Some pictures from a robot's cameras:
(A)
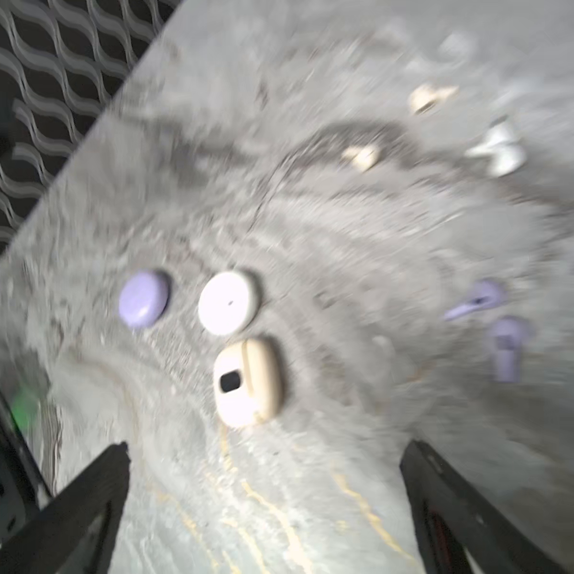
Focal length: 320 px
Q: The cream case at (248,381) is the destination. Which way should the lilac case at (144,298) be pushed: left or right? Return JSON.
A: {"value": "right"}
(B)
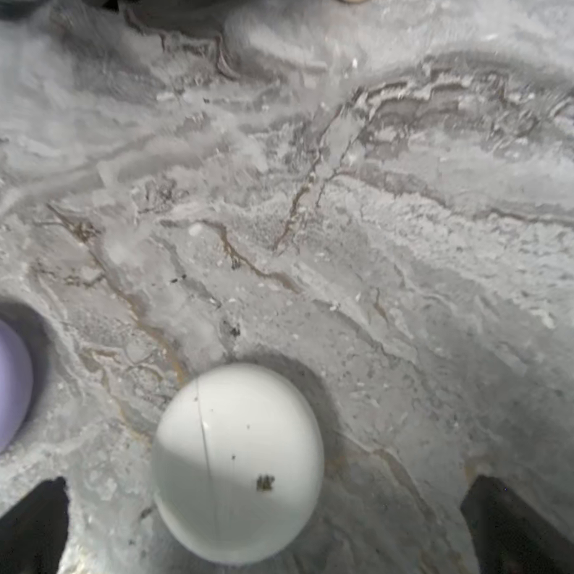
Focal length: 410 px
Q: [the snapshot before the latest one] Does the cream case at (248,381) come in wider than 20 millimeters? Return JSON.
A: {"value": true}
